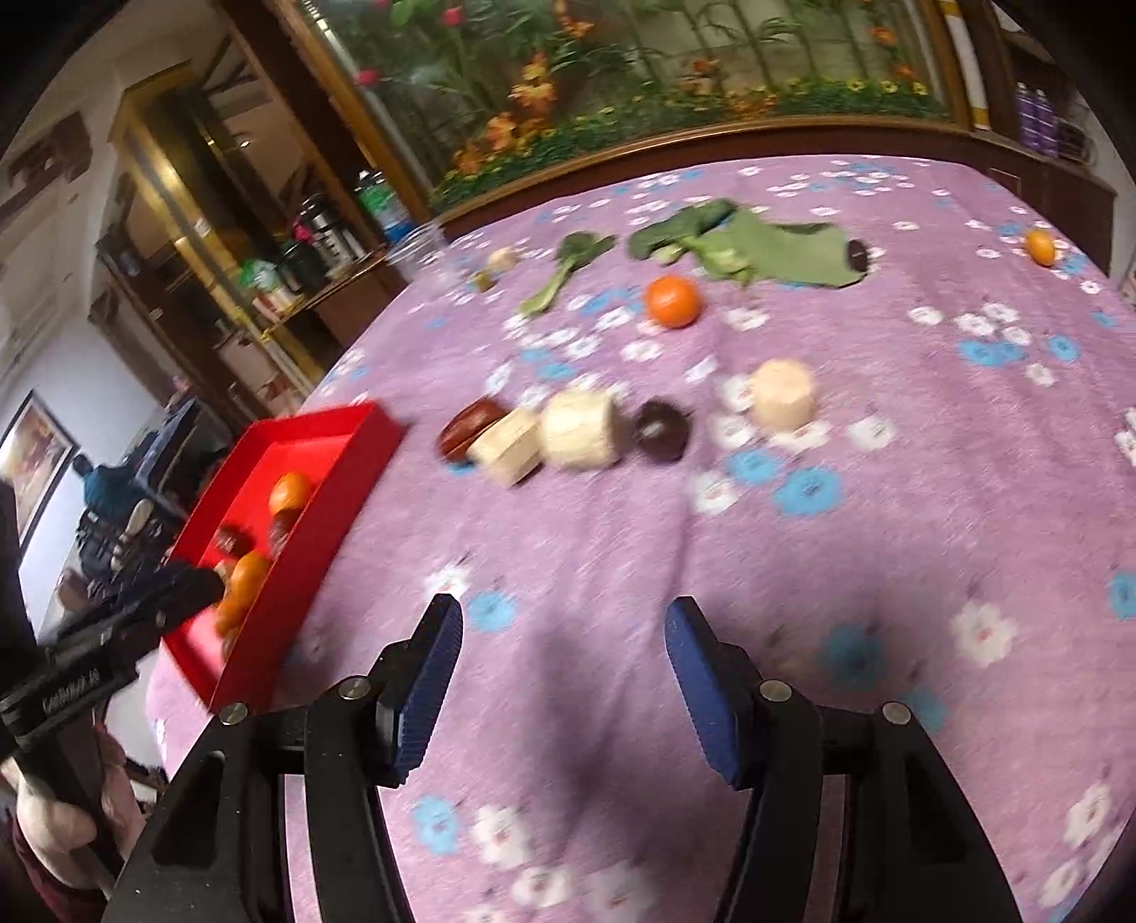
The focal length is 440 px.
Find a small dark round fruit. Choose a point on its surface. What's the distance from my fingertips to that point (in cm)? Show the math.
Where the fingertips would meet: at (564, 610), depth ≈ 12.9 cm
Small dark round fruit: at (660, 424), depth ≈ 17.4 cm
Ahead = object depth − fingertip depth = 17.4 − 12.9 = 4.5 cm
Right of the fingertips ≈ 4.0 cm
Down from the fingertips ≈ -6.3 cm
Straight-line distance = √(ahead² + right² + down²) = √(4.5² + 4.0² + (-6.3)²) = 8.7 cm
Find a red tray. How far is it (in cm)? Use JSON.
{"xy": [258, 459], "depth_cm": 38.6}
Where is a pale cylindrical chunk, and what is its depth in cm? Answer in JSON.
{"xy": [782, 389], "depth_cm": 16.2}
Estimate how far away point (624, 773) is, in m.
0.113
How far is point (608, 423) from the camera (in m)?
0.179
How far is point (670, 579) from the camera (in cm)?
15.0
